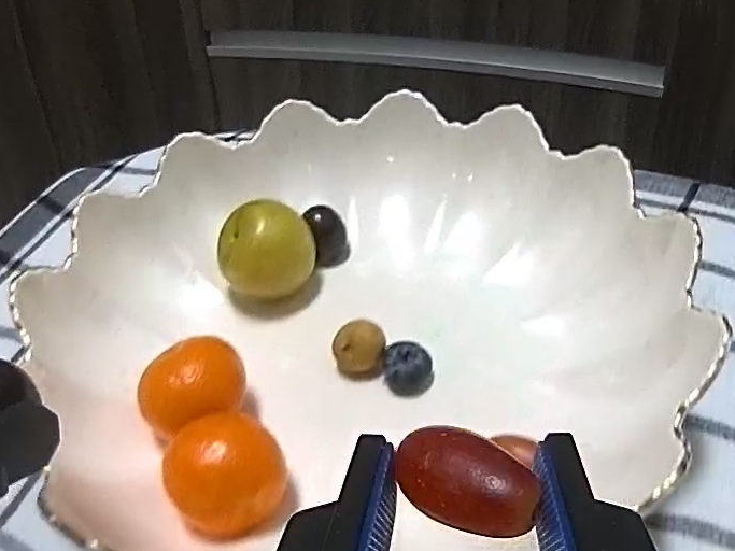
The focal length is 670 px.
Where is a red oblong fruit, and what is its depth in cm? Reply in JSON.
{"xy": [471, 481], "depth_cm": 10.8}
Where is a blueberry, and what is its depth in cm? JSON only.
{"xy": [409, 368], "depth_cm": 27.0}
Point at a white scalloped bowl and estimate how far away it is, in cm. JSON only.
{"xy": [563, 234], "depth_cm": 31.7}
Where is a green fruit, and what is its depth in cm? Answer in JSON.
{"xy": [267, 250], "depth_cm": 29.1}
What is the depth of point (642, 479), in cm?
18.5
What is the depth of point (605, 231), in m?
0.30
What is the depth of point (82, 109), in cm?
91.3
